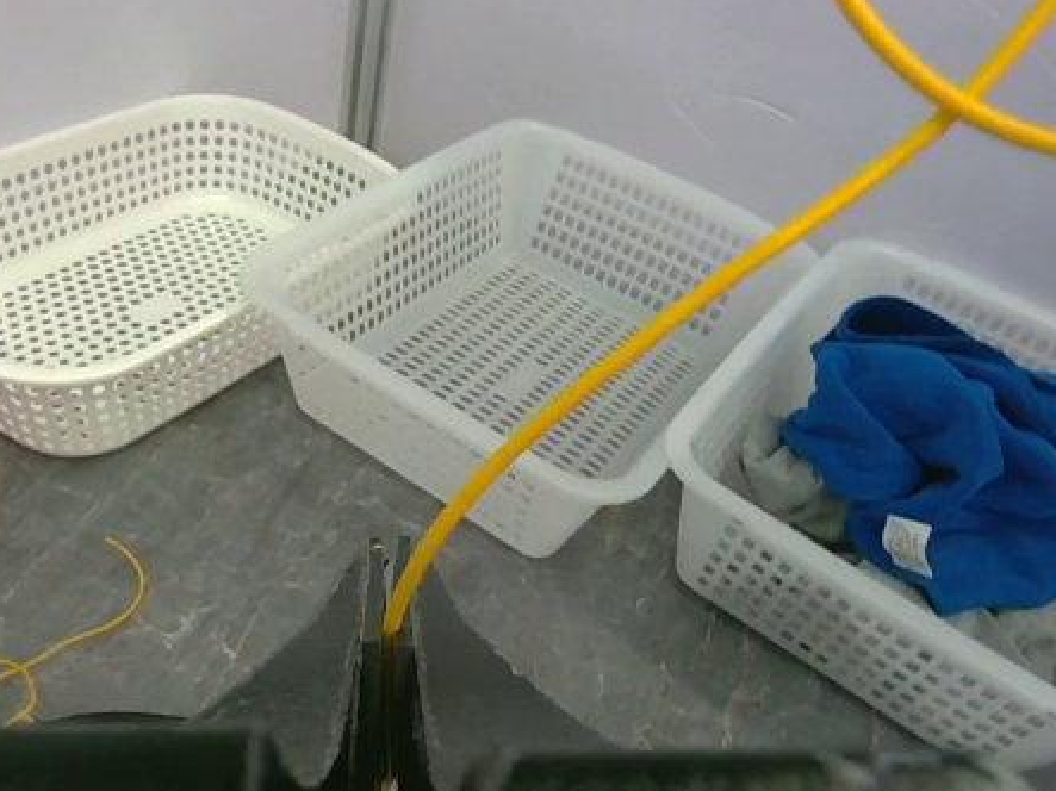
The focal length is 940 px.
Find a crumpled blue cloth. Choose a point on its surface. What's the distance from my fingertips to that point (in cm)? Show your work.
Where the fingertips would meet: pixel (392, 566), depth ≈ 14.9 cm
Crumpled blue cloth: pixel (973, 458), depth ≈ 46.5 cm
Forward = object depth − fingertip depth = 46.5 − 14.9 = 31.6 cm
Right of the fingertips ≈ 28.8 cm
Down from the fingertips ≈ -1.4 cm
Straight-line distance = √(forward² + right² + down²) = √(31.6² + 28.8² + (-1.4)²) = 42.8 cm
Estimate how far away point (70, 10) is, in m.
0.628
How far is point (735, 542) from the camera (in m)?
0.478
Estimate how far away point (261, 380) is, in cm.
63.2
